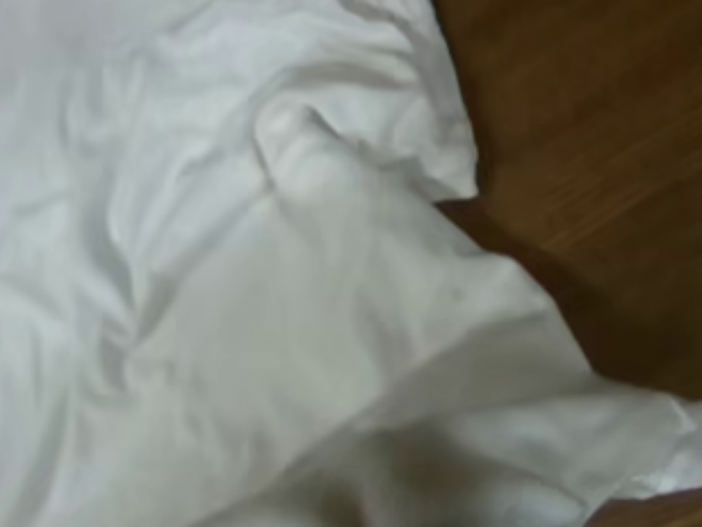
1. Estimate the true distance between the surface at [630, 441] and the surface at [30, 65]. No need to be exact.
0.36 metres
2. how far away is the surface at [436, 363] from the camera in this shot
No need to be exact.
0.32 metres
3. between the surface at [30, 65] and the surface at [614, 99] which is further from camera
The surface at [30, 65]
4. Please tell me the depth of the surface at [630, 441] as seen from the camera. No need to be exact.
0.28 metres
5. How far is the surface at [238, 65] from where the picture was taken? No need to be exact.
0.36 metres
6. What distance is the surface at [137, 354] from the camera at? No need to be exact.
0.39 metres
